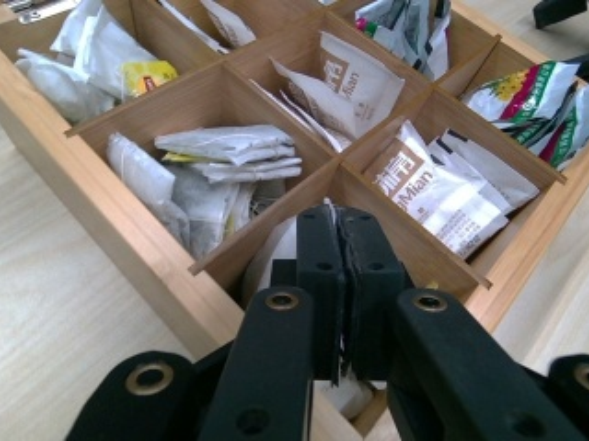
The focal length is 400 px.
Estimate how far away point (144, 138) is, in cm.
16.8
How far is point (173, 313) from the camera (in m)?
0.14
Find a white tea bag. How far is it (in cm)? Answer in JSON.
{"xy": [146, 179], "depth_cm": 14.0}
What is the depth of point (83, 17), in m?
0.18
